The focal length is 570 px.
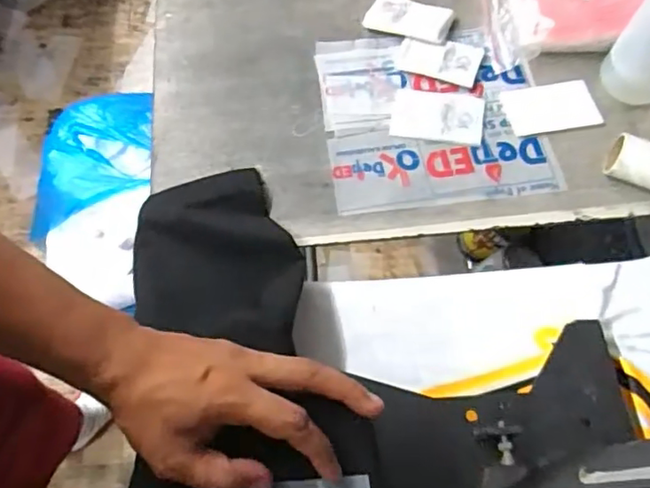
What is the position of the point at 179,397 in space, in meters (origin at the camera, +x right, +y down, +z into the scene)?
(-0.088, 0.092, 0.342)

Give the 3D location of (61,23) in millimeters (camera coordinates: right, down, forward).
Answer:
(-852, -712, 1745)

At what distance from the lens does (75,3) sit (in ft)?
5.785

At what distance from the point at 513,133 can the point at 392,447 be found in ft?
1.158

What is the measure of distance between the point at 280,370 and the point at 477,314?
243mm

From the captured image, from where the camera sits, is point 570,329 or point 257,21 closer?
point 570,329

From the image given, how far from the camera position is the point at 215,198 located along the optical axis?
1.866ft

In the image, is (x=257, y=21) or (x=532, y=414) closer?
(x=532, y=414)

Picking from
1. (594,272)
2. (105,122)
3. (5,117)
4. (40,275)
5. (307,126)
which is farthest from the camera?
(5,117)

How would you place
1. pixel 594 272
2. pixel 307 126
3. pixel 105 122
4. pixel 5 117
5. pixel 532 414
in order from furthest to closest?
pixel 5 117, pixel 105 122, pixel 307 126, pixel 594 272, pixel 532 414

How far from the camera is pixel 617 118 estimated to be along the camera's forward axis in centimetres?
63.2

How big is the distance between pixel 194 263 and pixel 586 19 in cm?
48.6

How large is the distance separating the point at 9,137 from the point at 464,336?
1.502 meters

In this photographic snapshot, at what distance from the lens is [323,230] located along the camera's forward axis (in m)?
0.576

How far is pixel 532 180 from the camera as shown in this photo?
1.976ft

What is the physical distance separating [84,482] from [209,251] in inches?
36.49

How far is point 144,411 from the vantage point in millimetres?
343

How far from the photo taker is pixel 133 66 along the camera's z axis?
1653 millimetres

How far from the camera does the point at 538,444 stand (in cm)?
47.9

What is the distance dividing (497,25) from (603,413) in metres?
0.425

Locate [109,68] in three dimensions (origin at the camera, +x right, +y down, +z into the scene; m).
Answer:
(-0.669, -0.544, 1.695)

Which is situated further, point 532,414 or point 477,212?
point 477,212

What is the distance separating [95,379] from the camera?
348mm
